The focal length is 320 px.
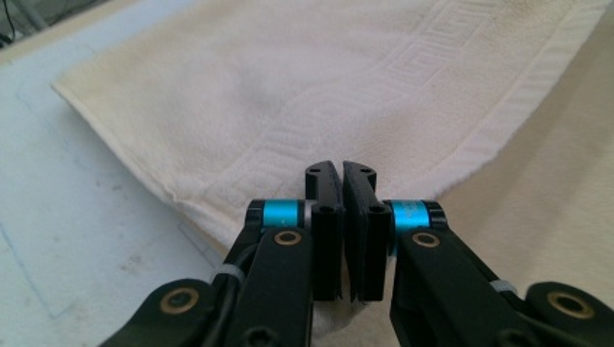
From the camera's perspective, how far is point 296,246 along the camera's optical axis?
0.070 meters

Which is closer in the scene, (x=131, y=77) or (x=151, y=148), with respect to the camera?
(x=151, y=148)

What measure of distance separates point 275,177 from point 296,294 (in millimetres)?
125

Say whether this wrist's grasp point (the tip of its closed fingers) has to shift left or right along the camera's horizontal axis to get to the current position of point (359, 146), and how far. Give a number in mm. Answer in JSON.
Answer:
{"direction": "right", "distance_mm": 22}

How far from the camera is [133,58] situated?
10.05 inches

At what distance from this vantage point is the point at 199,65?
249 mm

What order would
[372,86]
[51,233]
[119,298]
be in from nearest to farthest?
[119,298], [51,233], [372,86]

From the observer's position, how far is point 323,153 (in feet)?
0.607

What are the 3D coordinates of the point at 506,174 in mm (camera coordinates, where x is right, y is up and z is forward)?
(116, 0, 182)

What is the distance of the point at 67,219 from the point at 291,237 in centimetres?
17.6

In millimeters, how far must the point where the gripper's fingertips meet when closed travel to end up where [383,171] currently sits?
70

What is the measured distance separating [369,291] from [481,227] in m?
0.110

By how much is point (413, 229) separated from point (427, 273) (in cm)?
1.6

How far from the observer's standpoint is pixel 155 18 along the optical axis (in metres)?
0.313

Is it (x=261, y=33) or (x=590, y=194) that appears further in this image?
(x=261, y=33)

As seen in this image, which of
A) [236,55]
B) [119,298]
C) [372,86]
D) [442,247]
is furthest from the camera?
[236,55]

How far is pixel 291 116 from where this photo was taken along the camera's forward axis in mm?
207

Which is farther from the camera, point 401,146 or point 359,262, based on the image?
point 401,146

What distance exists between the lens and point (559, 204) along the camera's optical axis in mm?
169

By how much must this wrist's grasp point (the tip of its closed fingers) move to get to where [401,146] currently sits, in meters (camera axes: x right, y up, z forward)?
(0.046, 0.023, 0.072)

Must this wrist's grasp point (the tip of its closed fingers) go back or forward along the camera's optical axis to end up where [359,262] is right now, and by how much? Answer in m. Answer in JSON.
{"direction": "back", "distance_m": 0.030}

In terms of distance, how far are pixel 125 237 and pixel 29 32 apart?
1.952 metres

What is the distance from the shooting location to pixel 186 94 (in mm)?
230

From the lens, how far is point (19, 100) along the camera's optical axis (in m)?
0.253

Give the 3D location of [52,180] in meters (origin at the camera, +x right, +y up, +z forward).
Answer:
(-0.165, -0.004, 0.202)

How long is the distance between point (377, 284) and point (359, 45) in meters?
0.217

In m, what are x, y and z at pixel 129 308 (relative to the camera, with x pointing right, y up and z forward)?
(-0.086, -0.066, 0.152)
